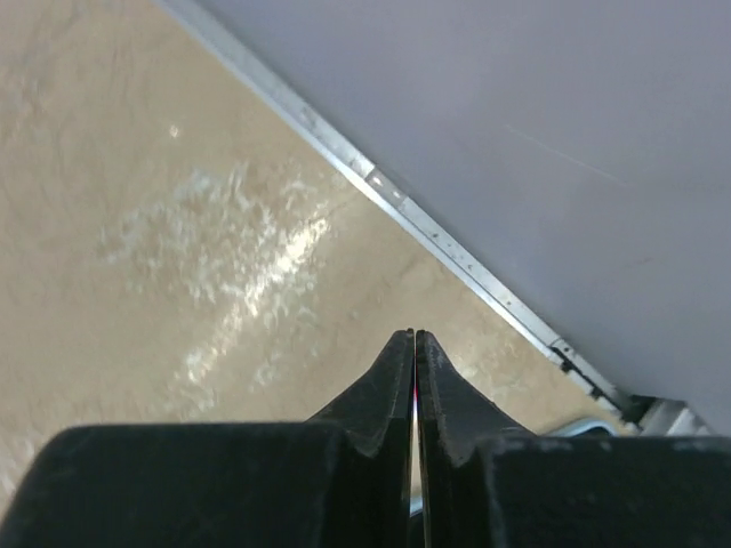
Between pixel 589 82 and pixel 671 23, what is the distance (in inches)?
1.41

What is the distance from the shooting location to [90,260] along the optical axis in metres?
0.269

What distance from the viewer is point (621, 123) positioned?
0.544 ft

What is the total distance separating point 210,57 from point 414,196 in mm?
136

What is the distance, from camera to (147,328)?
27.1cm

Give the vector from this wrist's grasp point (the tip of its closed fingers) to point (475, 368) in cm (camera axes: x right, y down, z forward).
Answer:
(5.3, 2.9, 14.7)

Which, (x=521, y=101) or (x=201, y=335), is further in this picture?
(x=201, y=335)

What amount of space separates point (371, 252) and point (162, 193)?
0.115 metres

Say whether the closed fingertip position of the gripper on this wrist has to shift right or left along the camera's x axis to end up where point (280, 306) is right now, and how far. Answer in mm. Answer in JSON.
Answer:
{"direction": "left", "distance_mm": 60}

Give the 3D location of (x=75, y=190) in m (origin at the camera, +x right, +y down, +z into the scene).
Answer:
(-0.147, -0.043, 0.269)

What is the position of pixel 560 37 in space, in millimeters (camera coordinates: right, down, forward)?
(62, -76, 153)

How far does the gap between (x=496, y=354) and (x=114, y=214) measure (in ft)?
0.740

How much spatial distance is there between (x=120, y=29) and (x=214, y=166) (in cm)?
8.5

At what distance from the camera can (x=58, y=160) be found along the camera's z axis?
0.269 m

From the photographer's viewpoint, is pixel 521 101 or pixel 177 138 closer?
pixel 521 101

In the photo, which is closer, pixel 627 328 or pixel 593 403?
pixel 627 328

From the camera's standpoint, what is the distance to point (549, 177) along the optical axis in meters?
0.217

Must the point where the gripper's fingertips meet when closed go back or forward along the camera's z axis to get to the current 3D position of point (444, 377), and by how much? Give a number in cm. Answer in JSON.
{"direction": "back", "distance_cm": 4.5}

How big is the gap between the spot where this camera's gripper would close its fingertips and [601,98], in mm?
113

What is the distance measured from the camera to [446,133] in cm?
24.2

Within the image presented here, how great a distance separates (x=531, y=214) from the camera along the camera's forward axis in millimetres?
250

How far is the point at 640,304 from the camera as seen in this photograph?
0.248m

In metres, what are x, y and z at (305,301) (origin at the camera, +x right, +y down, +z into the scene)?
(-0.033, 0.016, 0.282)

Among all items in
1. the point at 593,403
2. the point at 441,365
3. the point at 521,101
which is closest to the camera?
the point at 441,365

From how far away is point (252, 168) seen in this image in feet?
0.922

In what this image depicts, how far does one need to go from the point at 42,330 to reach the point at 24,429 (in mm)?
50

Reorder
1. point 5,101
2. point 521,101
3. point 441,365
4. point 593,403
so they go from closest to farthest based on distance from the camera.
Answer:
point 441,365 → point 521,101 → point 5,101 → point 593,403
